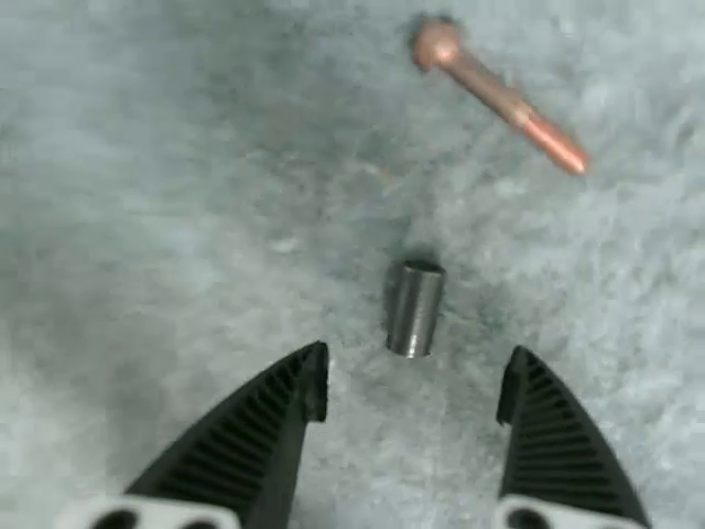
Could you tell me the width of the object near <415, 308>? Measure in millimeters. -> 16 mm
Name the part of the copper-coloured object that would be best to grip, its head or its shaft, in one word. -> Shaft
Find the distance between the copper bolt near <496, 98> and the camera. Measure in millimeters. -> 170 mm
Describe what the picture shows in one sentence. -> A two-fingered gripper with ribbed black fingers is over a mottled grey surface on which lie a short dark metal cylinder and a copper-coloured bolt.
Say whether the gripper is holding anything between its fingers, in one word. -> No
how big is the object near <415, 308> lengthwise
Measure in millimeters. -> 36 mm
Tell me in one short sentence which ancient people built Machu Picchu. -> The Inca built Machu Picchu.
